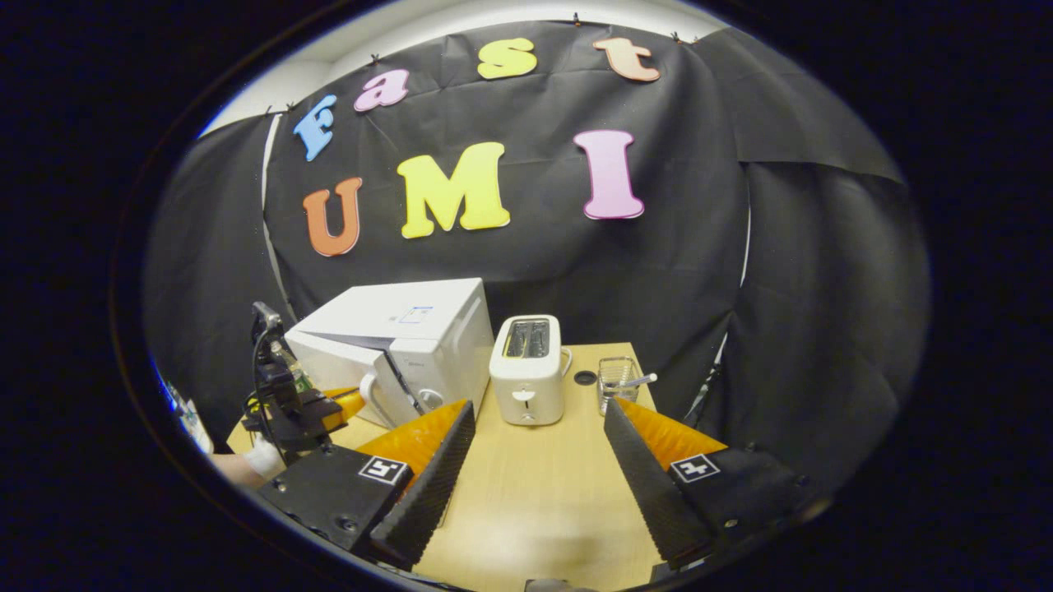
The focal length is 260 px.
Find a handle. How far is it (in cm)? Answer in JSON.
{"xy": [368, 394], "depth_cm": 30.7}
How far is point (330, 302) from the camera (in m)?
0.55
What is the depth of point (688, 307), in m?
0.76
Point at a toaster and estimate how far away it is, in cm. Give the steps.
Location: (527, 370)
Endpoints: (489, 370), (565, 370)
Size in the image = 565 - 489 = 76 px
Physical size: about 12.9 cm
Distance = focal length * physical size / size in the image = 260 * 12.9 / 76 = 44.1 cm
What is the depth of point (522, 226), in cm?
72.4
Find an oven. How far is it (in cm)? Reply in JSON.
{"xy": [403, 345], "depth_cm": 35.8}
